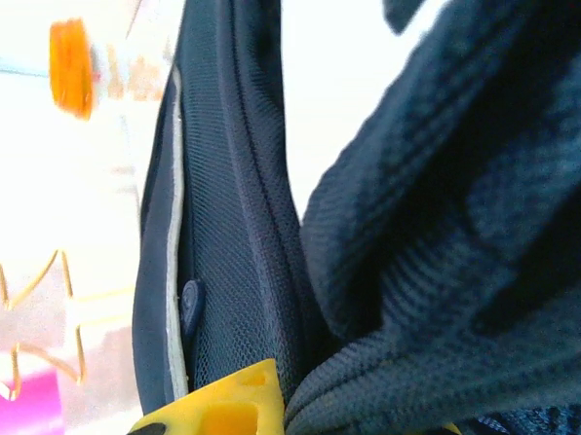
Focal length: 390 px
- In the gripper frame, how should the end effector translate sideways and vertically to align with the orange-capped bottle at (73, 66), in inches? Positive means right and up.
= (-8.5, 2.7)
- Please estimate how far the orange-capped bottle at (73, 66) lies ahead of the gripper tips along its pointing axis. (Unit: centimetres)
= 32.8
